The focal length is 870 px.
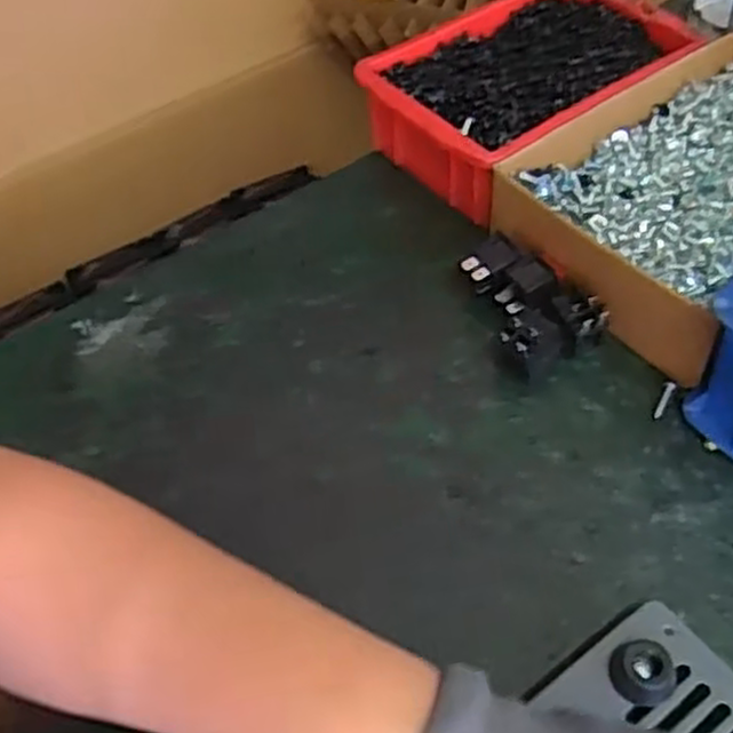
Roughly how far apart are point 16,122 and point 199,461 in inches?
20.02

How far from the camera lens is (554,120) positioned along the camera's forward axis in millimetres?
507

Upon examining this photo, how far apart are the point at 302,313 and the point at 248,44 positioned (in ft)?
1.583

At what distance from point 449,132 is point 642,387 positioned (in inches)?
7.34

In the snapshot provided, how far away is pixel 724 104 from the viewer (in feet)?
1.775

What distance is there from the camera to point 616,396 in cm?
45.1

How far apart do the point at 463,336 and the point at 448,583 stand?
0.153m

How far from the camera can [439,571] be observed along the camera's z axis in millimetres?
390

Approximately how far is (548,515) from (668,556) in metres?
0.057

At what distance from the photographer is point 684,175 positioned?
1.708 ft

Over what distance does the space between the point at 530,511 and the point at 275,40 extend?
638 mm

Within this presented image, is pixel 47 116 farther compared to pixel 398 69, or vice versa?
pixel 47 116

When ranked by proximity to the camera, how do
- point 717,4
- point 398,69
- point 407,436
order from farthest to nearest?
point 717,4 > point 398,69 > point 407,436

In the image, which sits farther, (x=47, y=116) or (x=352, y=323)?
(x=47, y=116)

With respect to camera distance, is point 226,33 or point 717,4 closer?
point 717,4

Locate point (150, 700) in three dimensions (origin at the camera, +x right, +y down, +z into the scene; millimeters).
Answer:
(-69, 106, 274)

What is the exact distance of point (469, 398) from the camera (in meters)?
0.457

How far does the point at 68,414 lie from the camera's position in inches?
18.15

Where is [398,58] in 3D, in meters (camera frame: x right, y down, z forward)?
(0.021, -0.198, 0.569)

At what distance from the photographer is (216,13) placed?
2.857 feet

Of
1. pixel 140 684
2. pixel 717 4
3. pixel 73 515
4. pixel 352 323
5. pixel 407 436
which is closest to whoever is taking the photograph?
pixel 140 684

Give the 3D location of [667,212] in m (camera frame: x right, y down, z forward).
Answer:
(0.176, -0.090, 0.505)

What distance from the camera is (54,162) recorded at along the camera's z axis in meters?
0.836
